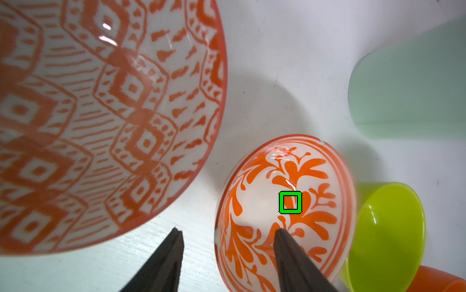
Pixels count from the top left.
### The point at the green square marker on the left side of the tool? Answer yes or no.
No

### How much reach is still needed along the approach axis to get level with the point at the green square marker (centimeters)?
5.2 cm

